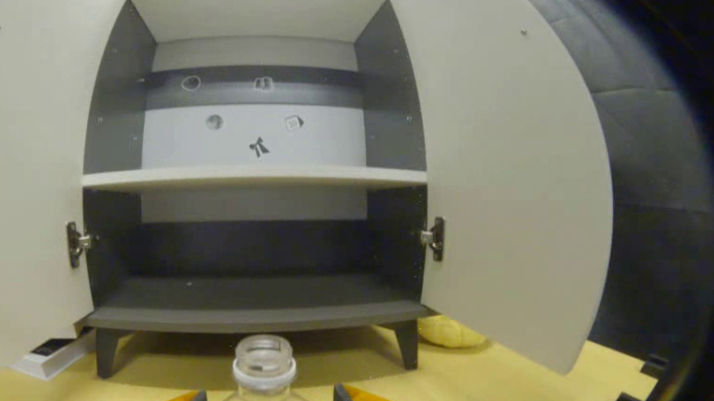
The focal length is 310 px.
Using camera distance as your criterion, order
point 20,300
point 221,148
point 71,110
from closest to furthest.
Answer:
point 20,300 < point 71,110 < point 221,148

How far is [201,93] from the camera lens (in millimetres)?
582

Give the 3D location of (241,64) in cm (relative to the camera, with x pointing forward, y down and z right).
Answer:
(61.9, -38.3, -24.4)

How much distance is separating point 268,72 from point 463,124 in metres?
0.495

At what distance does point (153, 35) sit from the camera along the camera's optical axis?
20.18 inches

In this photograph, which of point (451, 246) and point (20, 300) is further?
point (451, 246)

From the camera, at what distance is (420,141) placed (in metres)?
0.478

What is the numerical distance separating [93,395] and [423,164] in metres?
0.644

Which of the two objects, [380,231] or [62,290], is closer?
[62,290]

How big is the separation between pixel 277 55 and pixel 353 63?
19.6cm

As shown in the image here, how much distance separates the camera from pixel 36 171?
17.6 cm

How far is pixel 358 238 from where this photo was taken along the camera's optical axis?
0.645 m

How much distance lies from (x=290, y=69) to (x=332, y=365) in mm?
726

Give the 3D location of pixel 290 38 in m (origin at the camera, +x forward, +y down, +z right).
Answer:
(0.668, -0.486, -0.131)

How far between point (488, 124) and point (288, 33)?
0.581 meters

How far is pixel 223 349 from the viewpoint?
0.435 meters

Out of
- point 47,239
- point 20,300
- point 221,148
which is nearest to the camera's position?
point 20,300

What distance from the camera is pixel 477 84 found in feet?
1.095

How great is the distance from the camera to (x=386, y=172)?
15.81 inches

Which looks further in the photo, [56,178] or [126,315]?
[126,315]

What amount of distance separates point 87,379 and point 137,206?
38.8cm

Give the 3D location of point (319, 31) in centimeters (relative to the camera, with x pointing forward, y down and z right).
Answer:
(65.2, -49.2, -5.3)

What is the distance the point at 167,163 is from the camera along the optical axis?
0.550 m
